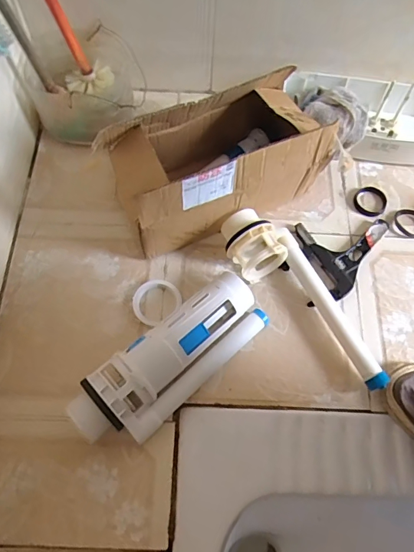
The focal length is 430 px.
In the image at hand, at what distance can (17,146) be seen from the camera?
26.24 inches

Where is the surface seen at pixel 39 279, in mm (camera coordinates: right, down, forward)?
(-253, 6, 643)

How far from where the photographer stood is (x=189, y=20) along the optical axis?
685 millimetres

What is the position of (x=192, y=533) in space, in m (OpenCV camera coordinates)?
(-0.018, 0.321, 0.532)

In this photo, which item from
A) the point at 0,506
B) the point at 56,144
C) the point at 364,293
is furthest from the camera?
the point at 56,144

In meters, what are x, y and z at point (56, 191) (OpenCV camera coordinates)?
(-0.248, -0.140, 0.705)

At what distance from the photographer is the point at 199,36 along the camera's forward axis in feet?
2.331

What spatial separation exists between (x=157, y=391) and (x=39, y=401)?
0.169 metres

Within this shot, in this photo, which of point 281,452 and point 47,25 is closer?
point 281,452

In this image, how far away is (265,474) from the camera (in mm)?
562

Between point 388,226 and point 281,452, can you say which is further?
point 388,226

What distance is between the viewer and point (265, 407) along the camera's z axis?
59.3cm

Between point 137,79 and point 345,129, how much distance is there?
0.373 meters

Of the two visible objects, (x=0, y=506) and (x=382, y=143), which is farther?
(x=382, y=143)

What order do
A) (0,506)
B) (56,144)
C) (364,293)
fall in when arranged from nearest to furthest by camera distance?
(0,506)
(364,293)
(56,144)

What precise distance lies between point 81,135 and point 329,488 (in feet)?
2.164

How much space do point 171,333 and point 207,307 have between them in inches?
2.42

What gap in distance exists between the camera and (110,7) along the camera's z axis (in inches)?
26.13

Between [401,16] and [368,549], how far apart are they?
32.50 inches

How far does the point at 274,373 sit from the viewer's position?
0.614 metres

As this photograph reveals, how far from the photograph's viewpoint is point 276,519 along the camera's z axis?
661mm

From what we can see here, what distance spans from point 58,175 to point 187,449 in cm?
47.9

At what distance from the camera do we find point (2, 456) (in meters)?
0.553
